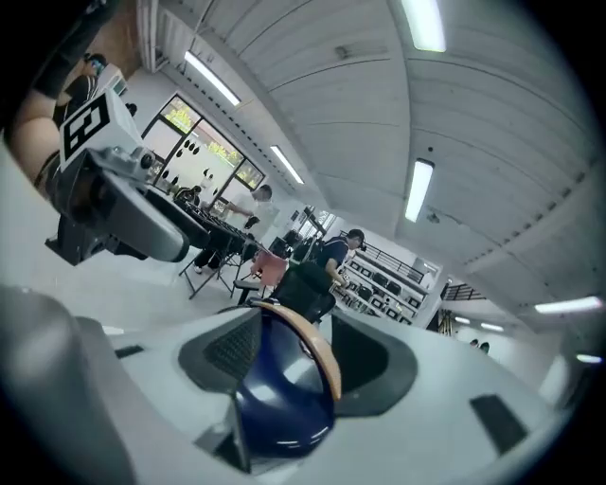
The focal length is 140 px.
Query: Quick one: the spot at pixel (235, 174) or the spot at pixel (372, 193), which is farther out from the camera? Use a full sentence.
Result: Out of the spot at pixel (372, 193) and the spot at pixel (235, 174), the one further from the camera is the spot at pixel (235, 174).
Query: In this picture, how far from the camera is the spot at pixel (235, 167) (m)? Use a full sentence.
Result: The depth of the spot at pixel (235, 167) is 3.61 meters.
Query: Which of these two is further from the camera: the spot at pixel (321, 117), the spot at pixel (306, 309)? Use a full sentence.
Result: Measured from the camera, the farther of the spot at pixel (321, 117) and the spot at pixel (306, 309) is the spot at pixel (321, 117).
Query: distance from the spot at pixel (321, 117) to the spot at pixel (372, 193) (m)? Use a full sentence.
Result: Taking depth into account, the spot at pixel (321, 117) and the spot at pixel (372, 193) are 1.60 meters apart.
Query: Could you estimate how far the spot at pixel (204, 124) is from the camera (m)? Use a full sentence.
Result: The camera is separated from the spot at pixel (204, 124) by 2.56 meters.
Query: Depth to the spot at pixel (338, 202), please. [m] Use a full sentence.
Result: The distance from the camera to the spot at pixel (338, 202) comes out to 3.70 meters.
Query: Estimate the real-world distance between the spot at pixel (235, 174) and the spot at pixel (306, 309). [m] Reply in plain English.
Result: Straight-line distance, the spot at pixel (235, 174) to the spot at pixel (306, 309): 4.07 meters.
